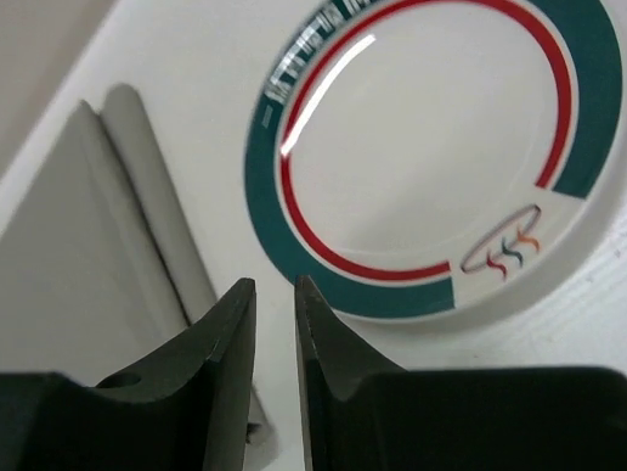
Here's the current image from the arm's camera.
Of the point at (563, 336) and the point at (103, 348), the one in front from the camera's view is the point at (563, 336).
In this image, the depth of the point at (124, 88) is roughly 424 mm.
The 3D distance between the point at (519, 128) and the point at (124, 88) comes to 343 mm.
